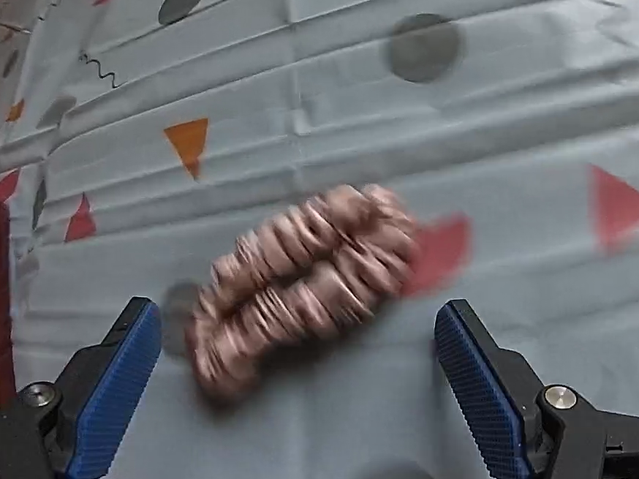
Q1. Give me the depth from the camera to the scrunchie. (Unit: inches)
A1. 5.1

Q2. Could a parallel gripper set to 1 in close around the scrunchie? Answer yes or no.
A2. No

